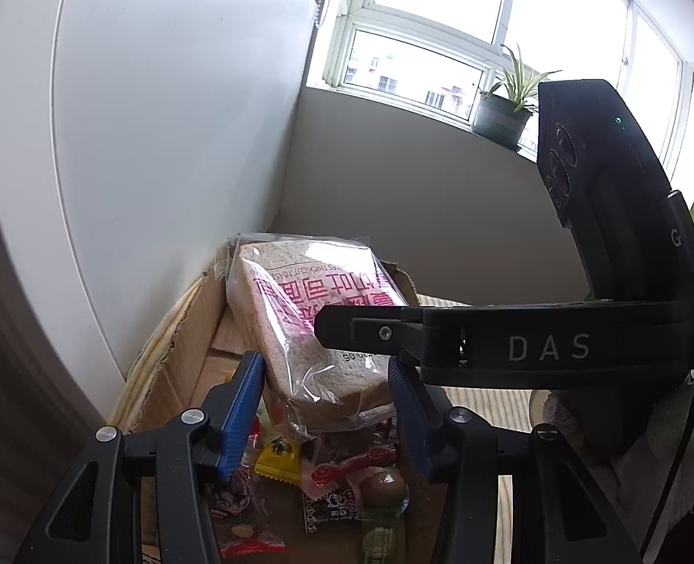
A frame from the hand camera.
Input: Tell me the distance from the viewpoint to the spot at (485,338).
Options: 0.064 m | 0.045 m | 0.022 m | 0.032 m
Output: 0.064 m
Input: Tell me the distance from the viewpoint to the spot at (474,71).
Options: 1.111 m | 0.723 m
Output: 1.111 m
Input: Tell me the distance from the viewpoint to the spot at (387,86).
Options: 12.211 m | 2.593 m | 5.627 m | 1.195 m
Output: 1.195 m
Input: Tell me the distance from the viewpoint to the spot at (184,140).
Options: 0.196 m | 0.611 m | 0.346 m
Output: 0.196 m
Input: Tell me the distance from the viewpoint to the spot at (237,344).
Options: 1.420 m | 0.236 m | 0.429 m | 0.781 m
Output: 0.236 m
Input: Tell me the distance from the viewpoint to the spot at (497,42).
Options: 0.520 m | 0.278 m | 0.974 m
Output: 0.974 m
